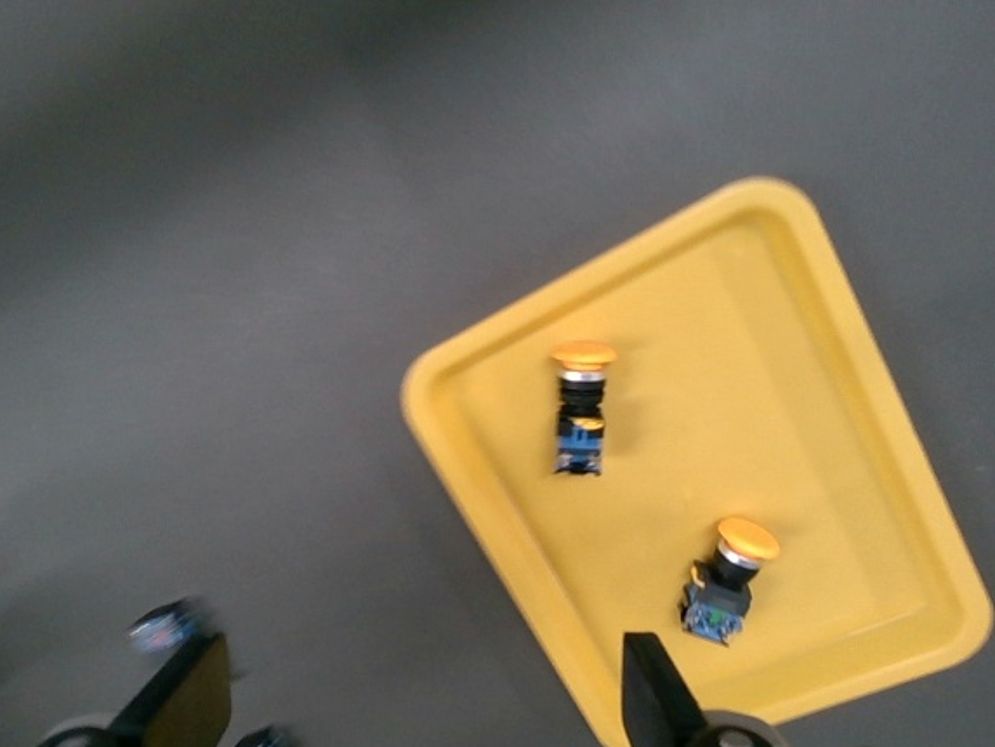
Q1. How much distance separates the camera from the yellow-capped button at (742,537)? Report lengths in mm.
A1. 426

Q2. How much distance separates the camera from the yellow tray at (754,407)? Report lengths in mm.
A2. 431

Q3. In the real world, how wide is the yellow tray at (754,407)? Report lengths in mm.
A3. 271

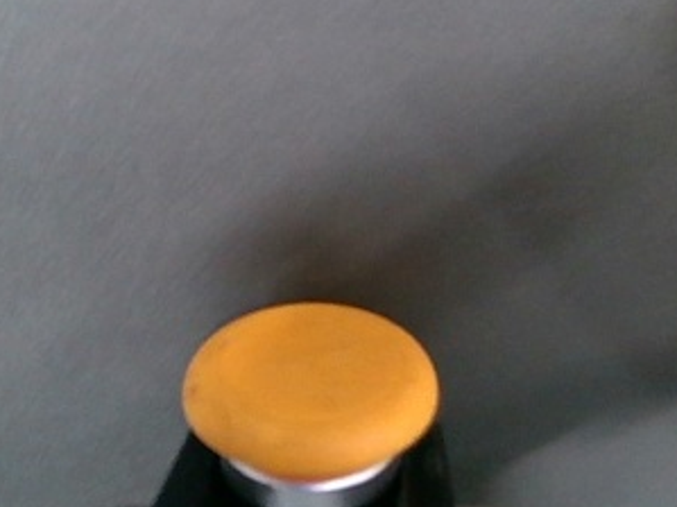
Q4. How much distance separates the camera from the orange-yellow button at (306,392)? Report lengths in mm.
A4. 133

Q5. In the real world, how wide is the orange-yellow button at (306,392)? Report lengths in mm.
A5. 39

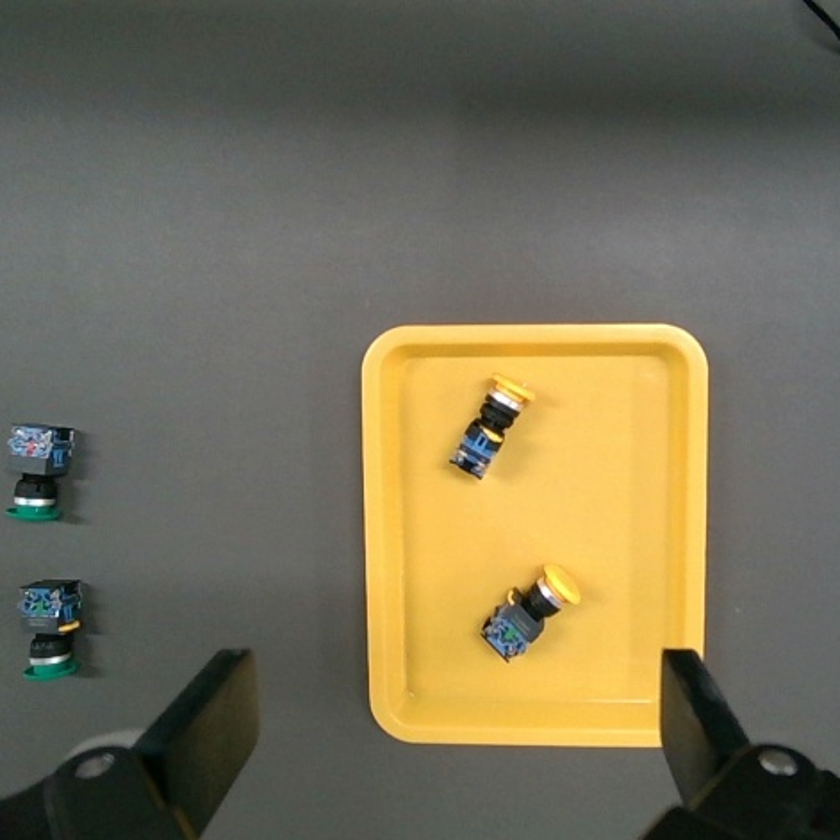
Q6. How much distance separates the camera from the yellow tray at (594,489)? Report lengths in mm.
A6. 564

